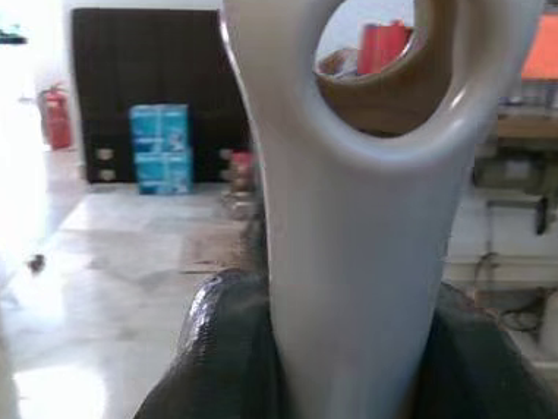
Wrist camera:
The camera's distance to the broom handle located at x=340, y=277 comes out to 6 centimetres.
The estimated distance from the spot at pixel x=467, y=368 to the broom handle located at x=340, y=277 is 2 centimetres.
From the viewpoint of this photo, the spot at pixel x=422, y=246 is 6 centimetres away.
The spot at pixel x=404, y=265 lies at roughly 6 centimetres from the camera.
The spot at pixel x=492, y=112 has a depth from the camera of 6 centimetres.
The camera depth at the spot at pixel x=416, y=94 is 7 centimetres.
